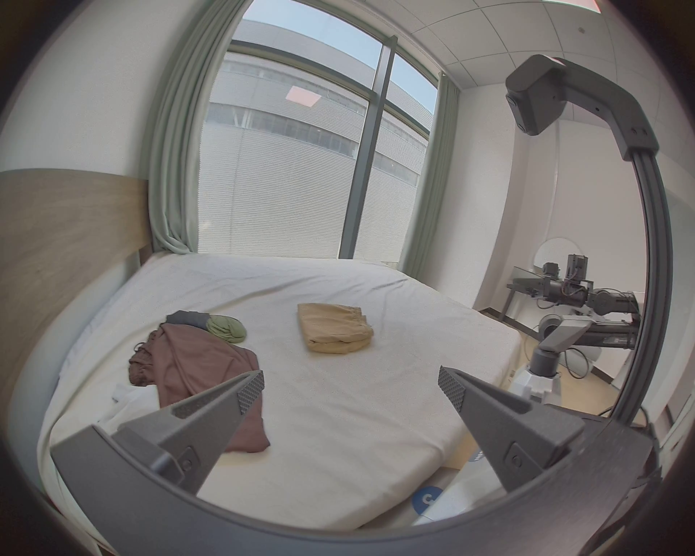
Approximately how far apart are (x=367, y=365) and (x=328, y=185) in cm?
152.5

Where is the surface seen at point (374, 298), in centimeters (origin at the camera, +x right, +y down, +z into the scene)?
(14.5, 11.0, 100.3)

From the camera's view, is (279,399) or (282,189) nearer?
(279,399)

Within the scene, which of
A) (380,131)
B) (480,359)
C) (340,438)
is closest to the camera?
(340,438)

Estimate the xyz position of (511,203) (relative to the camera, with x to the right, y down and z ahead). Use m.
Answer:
(1.825, -0.839, 1.587)

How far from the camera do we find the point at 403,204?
6.478ft

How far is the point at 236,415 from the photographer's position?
0.206ft

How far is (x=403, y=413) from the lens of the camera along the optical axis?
0.379 meters

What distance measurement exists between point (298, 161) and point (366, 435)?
66.53 inches

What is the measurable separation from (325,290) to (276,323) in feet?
1.277

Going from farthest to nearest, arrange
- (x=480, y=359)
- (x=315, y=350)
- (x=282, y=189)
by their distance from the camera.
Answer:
(x=282, y=189) → (x=480, y=359) → (x=315, y=350)

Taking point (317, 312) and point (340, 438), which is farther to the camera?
point (317, 312)

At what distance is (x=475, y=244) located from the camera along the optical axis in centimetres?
180.9

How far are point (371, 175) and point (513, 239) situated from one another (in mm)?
1968

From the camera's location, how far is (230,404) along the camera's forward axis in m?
0.060

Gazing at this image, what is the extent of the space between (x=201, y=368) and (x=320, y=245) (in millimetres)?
1514

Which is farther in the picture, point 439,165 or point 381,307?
point 439,165

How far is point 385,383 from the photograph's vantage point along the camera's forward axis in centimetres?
46.7

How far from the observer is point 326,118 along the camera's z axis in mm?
1300

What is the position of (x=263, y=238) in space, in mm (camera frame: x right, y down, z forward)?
(-680, -322, 1424)

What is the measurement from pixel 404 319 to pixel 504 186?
75.75 inches

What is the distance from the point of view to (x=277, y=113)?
1.096 m

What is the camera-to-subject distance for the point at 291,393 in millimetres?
384
